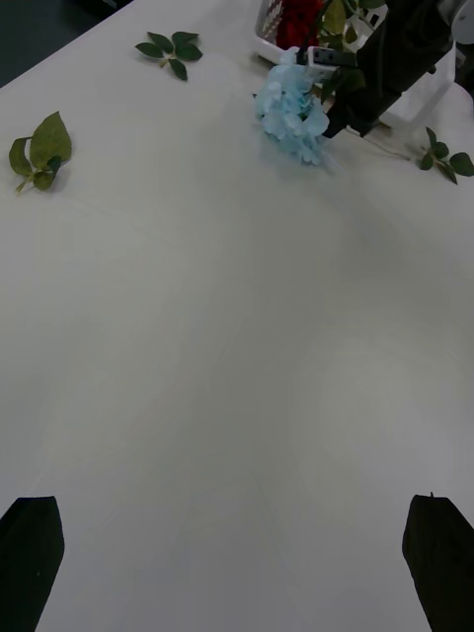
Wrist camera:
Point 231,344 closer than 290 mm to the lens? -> No.
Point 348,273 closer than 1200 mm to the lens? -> Yes.
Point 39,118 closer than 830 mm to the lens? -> Yes.
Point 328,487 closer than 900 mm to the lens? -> Yes.
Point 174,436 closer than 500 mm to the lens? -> Yes.
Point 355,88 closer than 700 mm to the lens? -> Yes.
